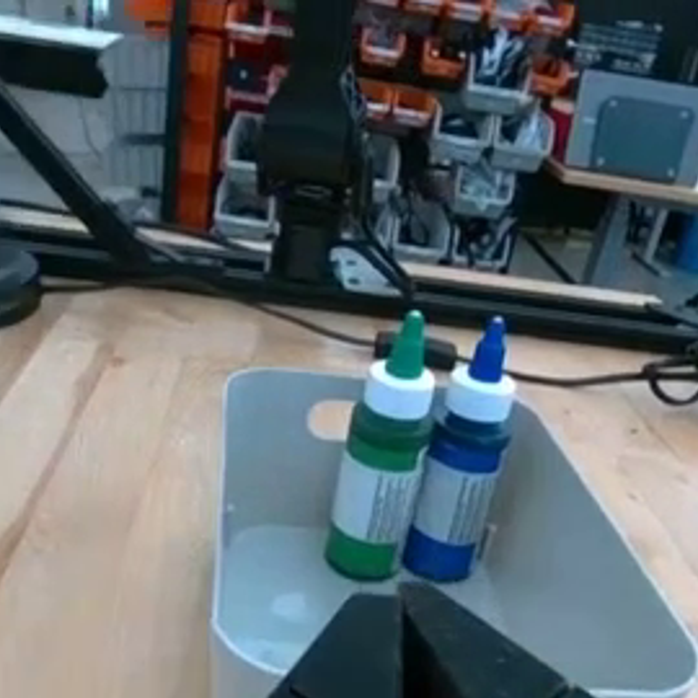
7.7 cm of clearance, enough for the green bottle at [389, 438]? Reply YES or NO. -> YES
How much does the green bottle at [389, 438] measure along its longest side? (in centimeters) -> 12
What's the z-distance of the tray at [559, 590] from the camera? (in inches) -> 13
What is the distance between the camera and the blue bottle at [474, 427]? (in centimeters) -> 34
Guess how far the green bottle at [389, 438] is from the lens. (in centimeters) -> 33
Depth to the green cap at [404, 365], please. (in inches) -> 13
